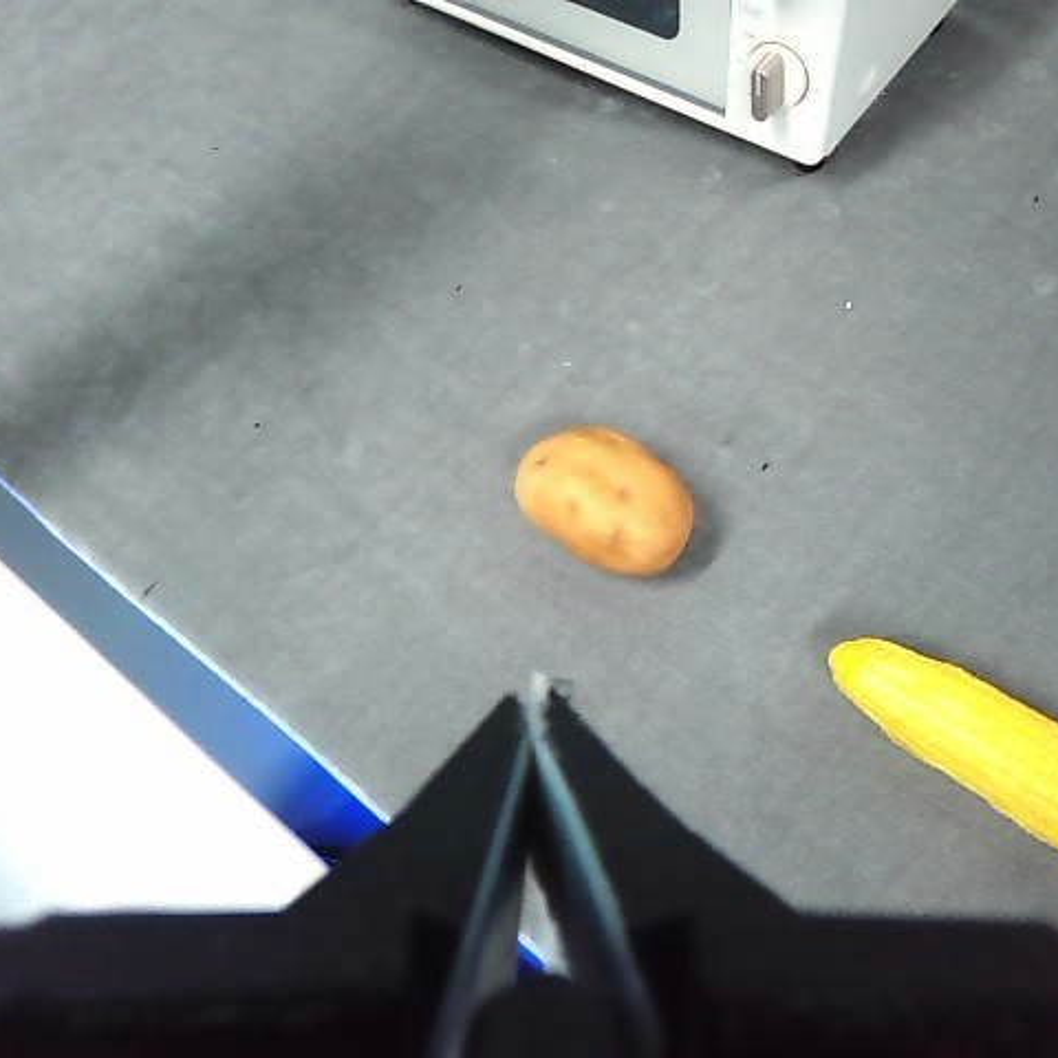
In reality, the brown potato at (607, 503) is six centimetres wide.
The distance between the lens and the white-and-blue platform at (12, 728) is forty-nine centimetres.
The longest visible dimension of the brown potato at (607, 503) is nine centimetres.
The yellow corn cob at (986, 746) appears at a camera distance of forty centimetres.
